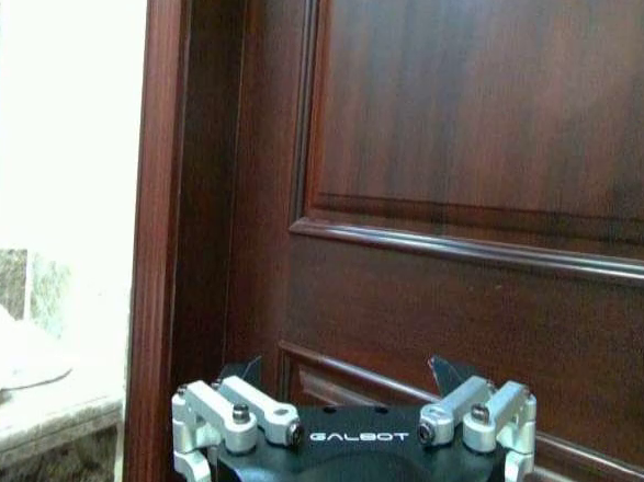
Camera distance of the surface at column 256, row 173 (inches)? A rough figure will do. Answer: About 22 inches
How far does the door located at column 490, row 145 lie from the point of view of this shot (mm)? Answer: About 392 millimetres
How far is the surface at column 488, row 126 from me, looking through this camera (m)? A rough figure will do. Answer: About 0.39 metres
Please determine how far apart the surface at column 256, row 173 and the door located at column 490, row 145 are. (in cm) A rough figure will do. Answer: About 34 centimetres
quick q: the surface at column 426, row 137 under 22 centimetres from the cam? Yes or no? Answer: No
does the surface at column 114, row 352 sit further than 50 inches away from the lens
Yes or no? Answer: No
